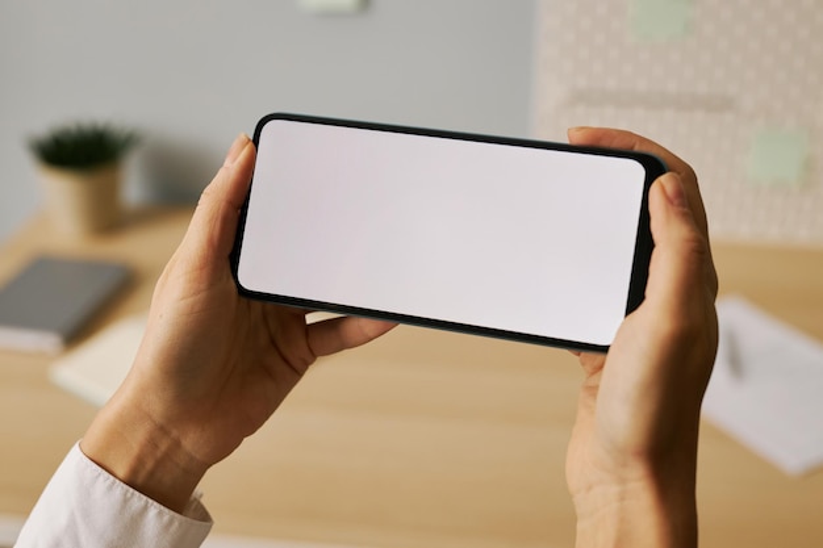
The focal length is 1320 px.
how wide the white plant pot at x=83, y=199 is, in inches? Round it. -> 3 inches.
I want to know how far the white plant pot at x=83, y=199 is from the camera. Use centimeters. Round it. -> 167 centimeters.
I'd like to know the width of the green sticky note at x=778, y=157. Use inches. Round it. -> 3 inches.
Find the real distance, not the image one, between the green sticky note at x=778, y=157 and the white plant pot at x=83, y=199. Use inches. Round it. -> 34 inches.
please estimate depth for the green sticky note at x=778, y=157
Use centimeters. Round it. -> 164 centimeters.
